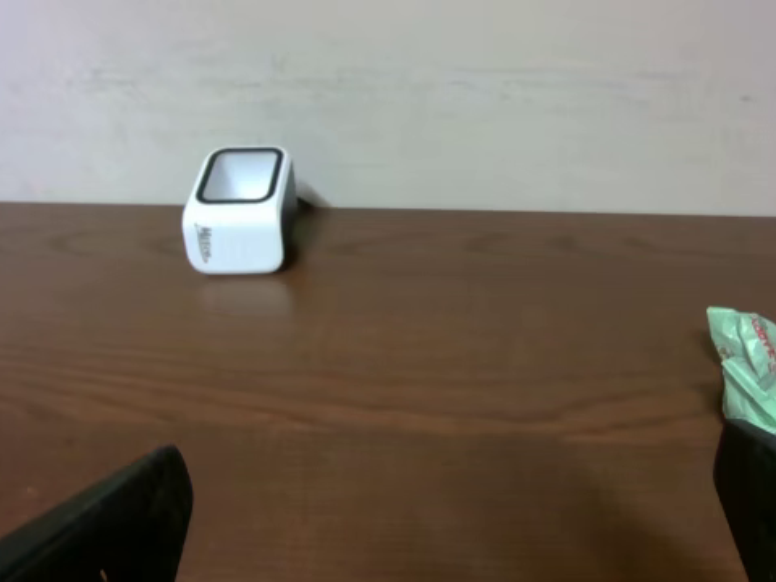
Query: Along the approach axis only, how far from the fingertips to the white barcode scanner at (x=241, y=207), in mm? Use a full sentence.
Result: The forward distance from the fingertips along the approach axis to the white barcode scanner at (x=241, y=207) is 369 millimetres.
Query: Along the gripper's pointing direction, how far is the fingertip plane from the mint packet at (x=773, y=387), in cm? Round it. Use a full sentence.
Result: In the pointing direction, the distance still to close between the jaws and the mint packet at (x=773, y=387) is 17 centimetres.
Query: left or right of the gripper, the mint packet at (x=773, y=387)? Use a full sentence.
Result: Compared with the jaws, the mint packet at (x=773, y=387) is off to the right.
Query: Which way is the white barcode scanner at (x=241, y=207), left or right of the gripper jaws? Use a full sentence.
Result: The side of the gripper that the white barcode scanner at (x=241, y=207) is on is the left.
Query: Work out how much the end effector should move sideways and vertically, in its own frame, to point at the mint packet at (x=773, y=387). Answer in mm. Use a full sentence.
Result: It's 189 millimetres right and 101 millimetres down in the gripper's frame.
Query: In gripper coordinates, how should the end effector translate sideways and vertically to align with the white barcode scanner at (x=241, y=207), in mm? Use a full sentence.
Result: It's 172 millimetres left and 53 millimetres down in the gripper's frame.
